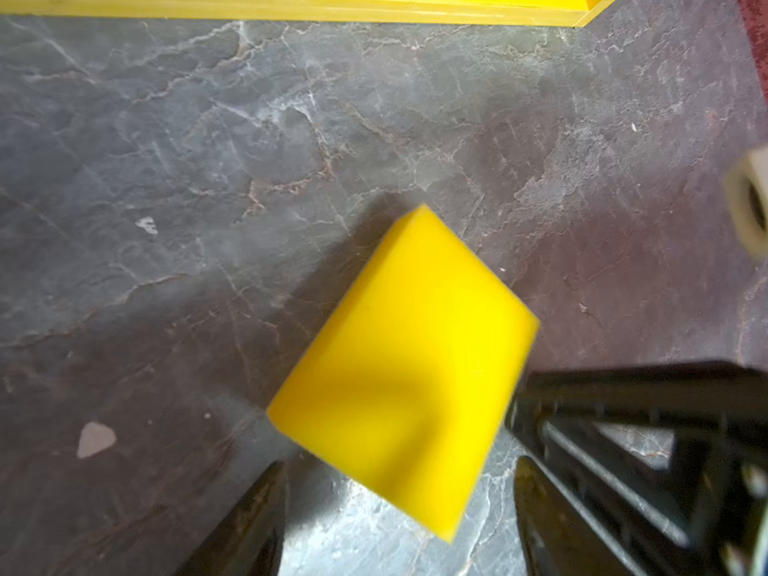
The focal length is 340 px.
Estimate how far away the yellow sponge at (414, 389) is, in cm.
11.4
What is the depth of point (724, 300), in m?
0.279
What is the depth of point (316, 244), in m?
0.132
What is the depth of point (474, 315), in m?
0.130
